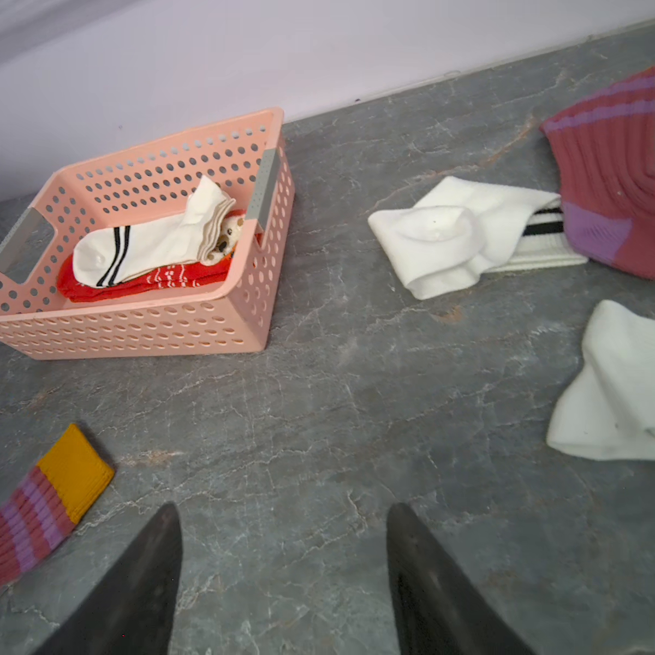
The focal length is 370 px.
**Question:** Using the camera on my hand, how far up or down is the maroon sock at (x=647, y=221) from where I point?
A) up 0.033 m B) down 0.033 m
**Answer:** A

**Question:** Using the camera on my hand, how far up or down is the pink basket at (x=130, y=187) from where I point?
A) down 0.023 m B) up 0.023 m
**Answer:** B

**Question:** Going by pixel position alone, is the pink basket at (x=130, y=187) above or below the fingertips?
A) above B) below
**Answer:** A

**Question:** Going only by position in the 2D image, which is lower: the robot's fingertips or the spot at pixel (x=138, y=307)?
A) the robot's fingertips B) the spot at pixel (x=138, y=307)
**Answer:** A

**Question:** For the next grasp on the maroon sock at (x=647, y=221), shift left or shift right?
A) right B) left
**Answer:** A

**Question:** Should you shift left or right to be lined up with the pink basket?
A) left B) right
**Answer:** A

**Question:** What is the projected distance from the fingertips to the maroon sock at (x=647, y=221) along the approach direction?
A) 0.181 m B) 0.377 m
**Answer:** A

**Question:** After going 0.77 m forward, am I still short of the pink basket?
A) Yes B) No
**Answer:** B

